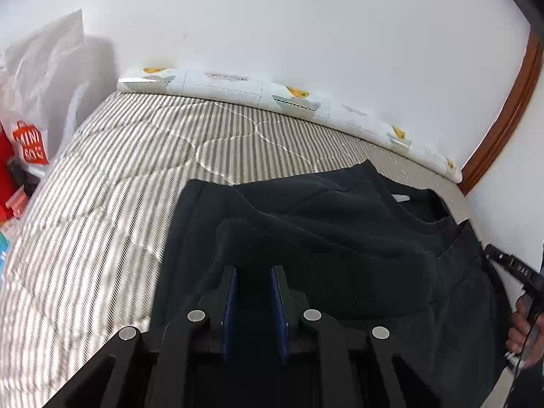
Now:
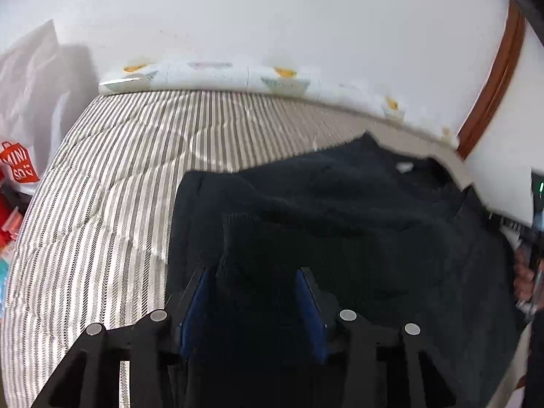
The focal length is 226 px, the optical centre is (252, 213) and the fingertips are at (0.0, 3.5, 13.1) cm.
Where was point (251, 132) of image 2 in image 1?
[256, 148]
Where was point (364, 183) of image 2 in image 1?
[359, 208]
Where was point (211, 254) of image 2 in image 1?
[201, 260]
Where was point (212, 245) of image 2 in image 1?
[203, 251]
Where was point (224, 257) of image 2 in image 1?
[215, 263]
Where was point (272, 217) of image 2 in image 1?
[266, 232]
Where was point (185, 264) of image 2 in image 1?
[175, 265]
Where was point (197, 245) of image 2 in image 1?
[190, 250]
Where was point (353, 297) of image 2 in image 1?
[337, 313]
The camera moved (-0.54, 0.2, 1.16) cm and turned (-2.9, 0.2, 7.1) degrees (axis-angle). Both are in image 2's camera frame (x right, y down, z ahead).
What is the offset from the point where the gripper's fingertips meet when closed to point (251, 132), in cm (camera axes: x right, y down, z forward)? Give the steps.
In image 1: (256, 148)
Lens distortion: small
Corrected for the turn = (256, 148) rotated by (2.9, -0.2, -7.1) degrees = (246, 136)
Shift in x = 246 − 251 = -5 px, too small to triangulate
Estimated depth ≈ 25.1 cm
Right of the camera ≈ -0.1 cm
Down from the camera ≈ -9.4 cm
Offset = (right, down, depth) − fingertips = (-0.1, -9.4, 25.1) − (0.0, 3.5, 13.1) = (-0.1, -12.9, 12.0) cm
Between the fingers? no
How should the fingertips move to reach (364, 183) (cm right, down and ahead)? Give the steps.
In image 1: (359, 208)
Lens distortion: too large to triangulate
Estimated depth ≈ 21.0 cm
Right of the camera ≈ 11.6 cm
Down from the camera ≈ -3.1 cm
Offset = (right, down, depth) − fingertips = (11.6, -3.1, 21.0) − (0.0, 3.5, 13.1) = (11.6, -6.6, 7.9) cm
Between the fingers? no
